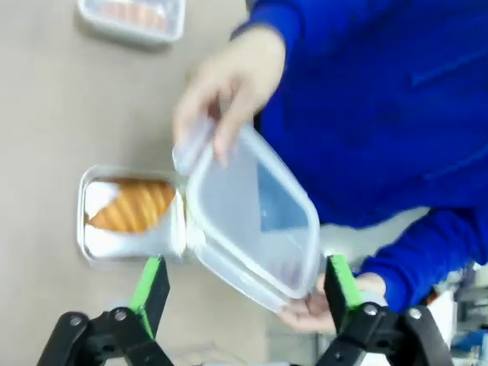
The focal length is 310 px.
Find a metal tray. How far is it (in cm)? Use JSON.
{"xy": [101, 246], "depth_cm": 42.7}
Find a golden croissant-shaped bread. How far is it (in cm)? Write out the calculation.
Position in the image: (141, 202)
Endpoints: (116, 195), (157, 223)
Span in the image = √((157 − 116)² + (223 − 195)²) = 50 px
Actual span ≈ 7.4 cm
Depth = focal length × actual span ÷ span in the image = 310 × 7.4 ÷ 50 = 45.9 cm
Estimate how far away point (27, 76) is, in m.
0.40
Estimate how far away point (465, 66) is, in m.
0.30
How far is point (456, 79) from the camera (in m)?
0.31
